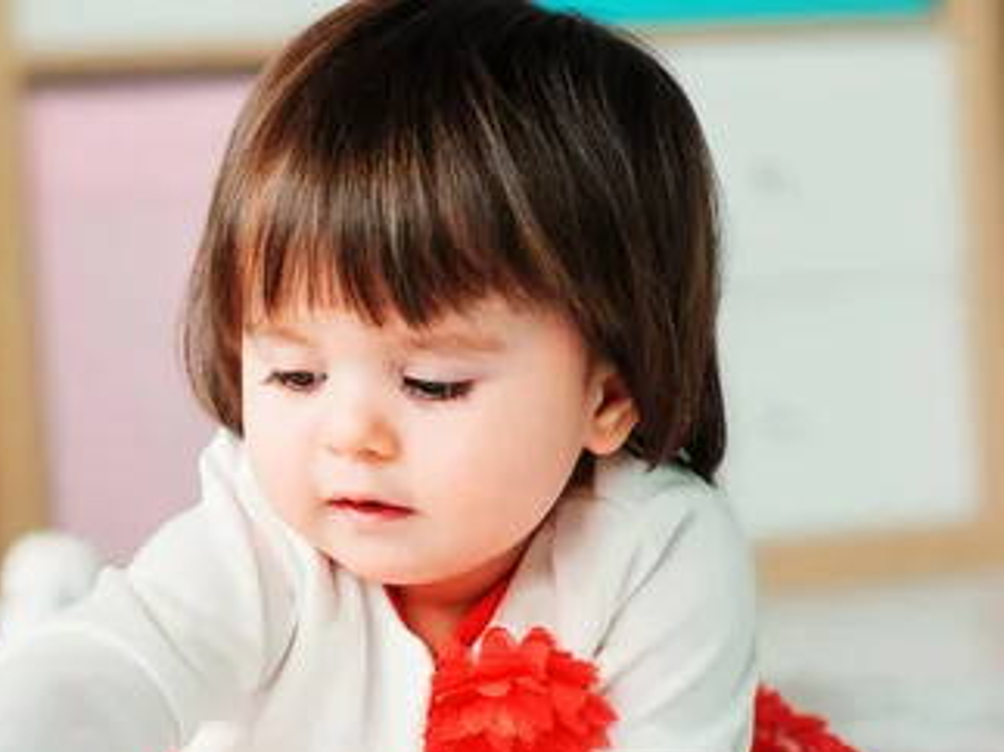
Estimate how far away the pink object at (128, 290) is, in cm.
243.7
